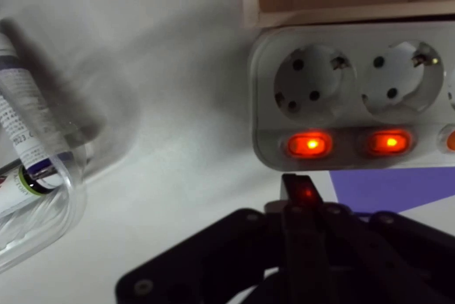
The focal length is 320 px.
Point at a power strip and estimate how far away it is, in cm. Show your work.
Pixel: (358, 121)
Endpoints: (383, 23), (388, 168)
Size in the image = √((388 − 383)² + (168 − 23)²) = 145 px
True size ≈ 7.2 cm
Distance from the camera = focal length × true size ÷ size in the image = 320 × 7.2 ÷ 145 = 15.9 cm
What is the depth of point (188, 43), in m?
0.19
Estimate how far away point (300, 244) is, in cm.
9.8
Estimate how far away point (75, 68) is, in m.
0.19
